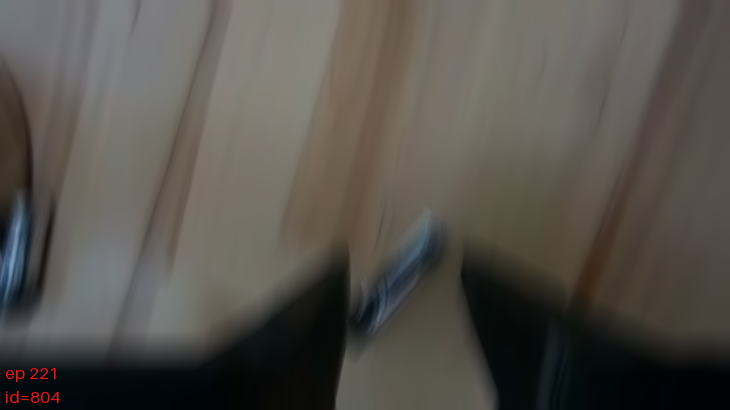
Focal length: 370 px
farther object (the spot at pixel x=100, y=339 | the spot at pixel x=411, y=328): the spot at pixel x=100, y=339
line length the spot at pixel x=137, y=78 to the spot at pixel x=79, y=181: 5.4cm
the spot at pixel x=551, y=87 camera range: 10.2cm
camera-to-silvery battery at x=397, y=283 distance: 11.4cm
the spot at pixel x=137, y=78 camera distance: 15.0cm
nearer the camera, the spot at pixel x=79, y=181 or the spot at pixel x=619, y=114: the spot at pixel x=619, y=114
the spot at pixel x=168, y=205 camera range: 14.5cm
